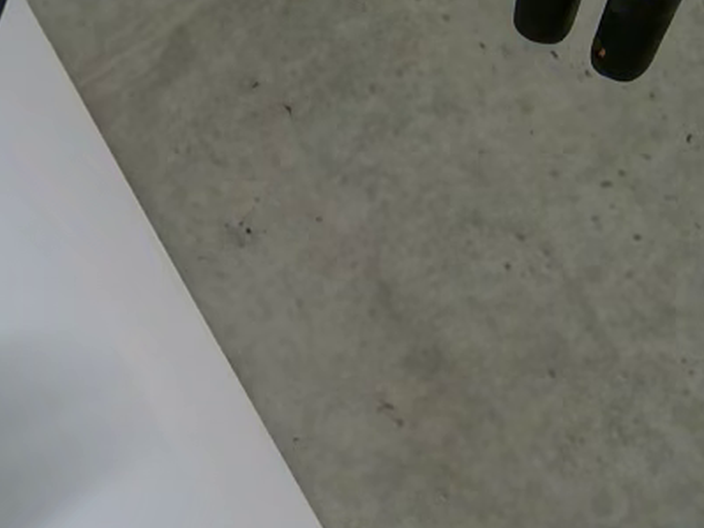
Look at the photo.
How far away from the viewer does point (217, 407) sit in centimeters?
57.3 cm
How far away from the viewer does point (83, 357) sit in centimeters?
42.6 cm
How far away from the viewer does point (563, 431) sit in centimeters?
60.9 cm
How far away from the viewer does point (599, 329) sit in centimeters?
60.0 cm
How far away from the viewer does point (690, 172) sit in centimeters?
58.3 cm
